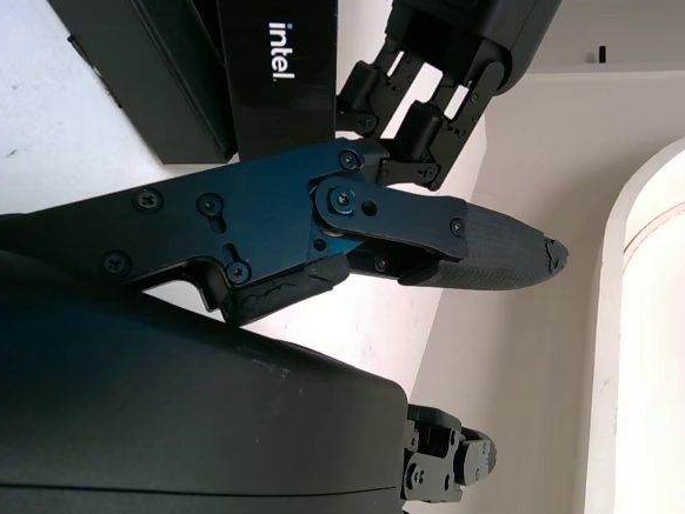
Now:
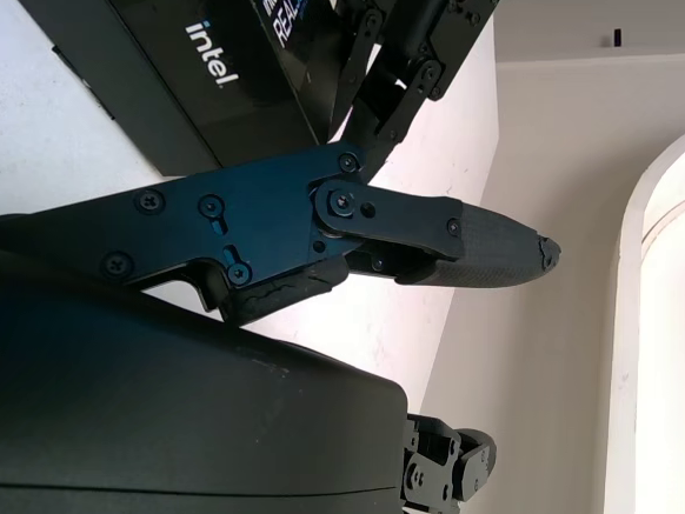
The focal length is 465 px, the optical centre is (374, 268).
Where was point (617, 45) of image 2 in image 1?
[602, 61]
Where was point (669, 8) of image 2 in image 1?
[652, 28]
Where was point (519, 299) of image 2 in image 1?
[504, 303]
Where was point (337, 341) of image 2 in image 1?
[326, 336]
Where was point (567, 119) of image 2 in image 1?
[554, 131]
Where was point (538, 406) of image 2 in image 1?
[522, 409]
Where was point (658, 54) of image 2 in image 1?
[641, 71]
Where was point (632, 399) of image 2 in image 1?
[613, 402]
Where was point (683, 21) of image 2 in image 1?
[665, 40]
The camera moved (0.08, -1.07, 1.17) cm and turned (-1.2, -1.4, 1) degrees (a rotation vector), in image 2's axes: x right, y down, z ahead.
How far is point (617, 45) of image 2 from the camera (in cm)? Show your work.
Match in image 1: (602, 61)
Lens distortion: small
With the camera's turn undone = (602, 61) rotated by (1.2, 1.4, -1) degrees = (615, 42)
Disparity in y = 42 - 45 = -3 px, too small to triangulate
Estimated depth: about 117.2 cm
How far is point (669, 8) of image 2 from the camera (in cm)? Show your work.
Match in image 1: (652, 28)
Lens distortion: small
With the camera's turn undone = (652, 28) rotated by (1.2, 1.4, -1) degrees = (666, 7)
Disparity in x = 666 - 669 = -3 px, too small to triangulate
Estimated depth: about 118.7 cm
